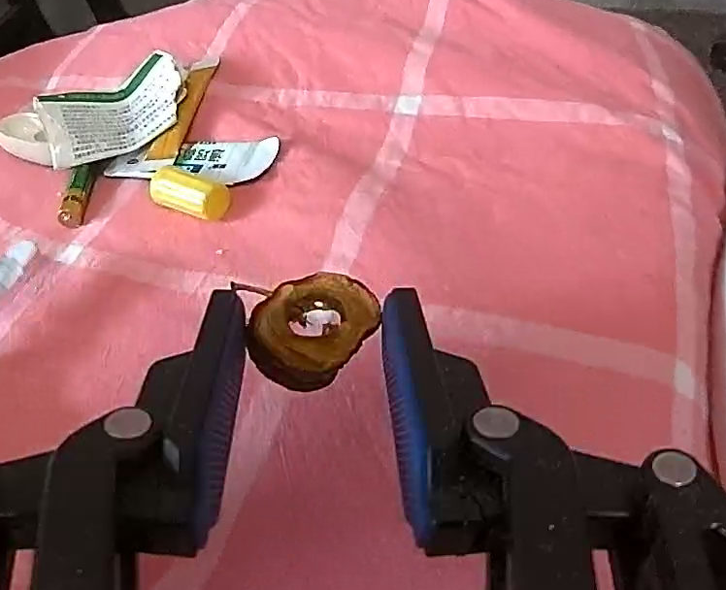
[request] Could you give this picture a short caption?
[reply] A black gripper closes around a brown, ring-shaped item on a pink checked cloth.
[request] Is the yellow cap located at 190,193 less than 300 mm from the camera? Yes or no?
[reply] Yes.
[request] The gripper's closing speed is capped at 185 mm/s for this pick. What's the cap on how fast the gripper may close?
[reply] 185 mm/s.
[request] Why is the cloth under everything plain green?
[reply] It's actually pink with pale crossing stripes, not plain green.
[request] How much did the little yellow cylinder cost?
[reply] Can't tell from a photo.
